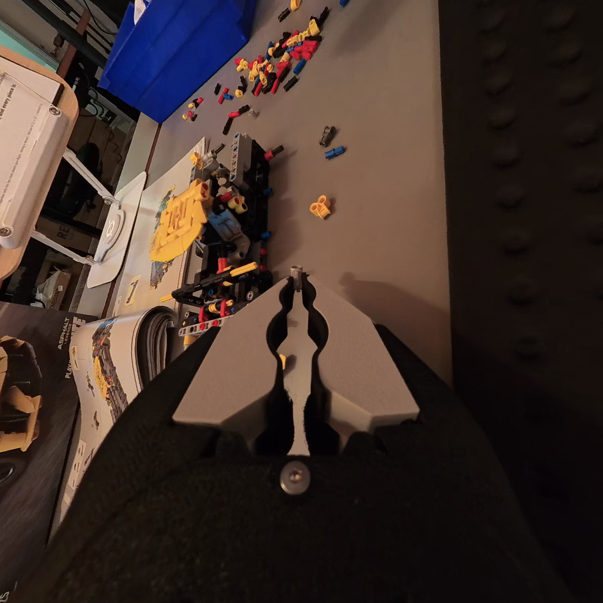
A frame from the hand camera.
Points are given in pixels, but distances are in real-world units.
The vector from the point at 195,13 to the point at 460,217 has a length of 45.6 centimetres.
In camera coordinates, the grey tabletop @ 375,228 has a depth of 16.9 centimetres.
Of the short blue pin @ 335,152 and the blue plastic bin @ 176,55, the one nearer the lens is the short blue pin.
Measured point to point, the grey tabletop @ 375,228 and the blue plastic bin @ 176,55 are 46.2 centimetres apart.
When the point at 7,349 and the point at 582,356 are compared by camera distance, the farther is the point at 7,349.
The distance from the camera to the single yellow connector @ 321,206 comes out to 19.2 centimetres.
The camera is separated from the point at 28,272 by 126.5 centimetres.
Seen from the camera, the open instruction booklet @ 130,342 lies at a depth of 25.0 centimetres.
